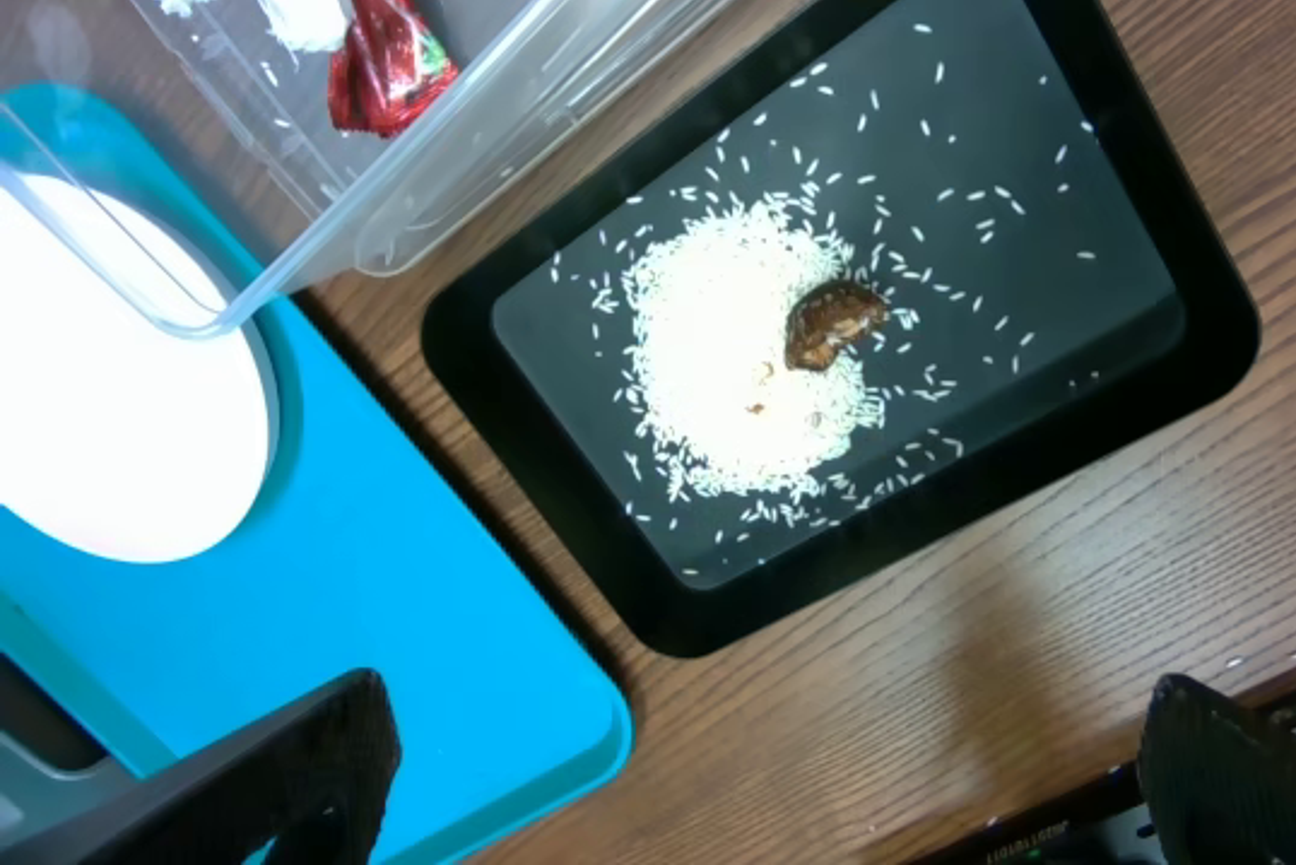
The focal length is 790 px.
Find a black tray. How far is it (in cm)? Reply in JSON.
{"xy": [1143, 312], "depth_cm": 30.1}
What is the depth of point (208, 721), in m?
0.454
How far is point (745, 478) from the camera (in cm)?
34.9
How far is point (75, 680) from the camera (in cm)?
45.2
